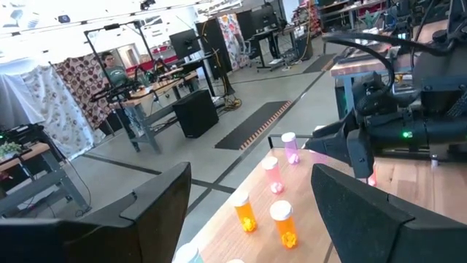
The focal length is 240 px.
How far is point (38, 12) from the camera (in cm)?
406.9
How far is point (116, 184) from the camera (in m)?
2.92
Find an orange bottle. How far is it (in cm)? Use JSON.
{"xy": [281, 207], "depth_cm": 29.1}
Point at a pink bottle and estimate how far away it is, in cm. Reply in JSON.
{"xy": [270, 163], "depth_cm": 39.8}
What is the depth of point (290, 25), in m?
5.73
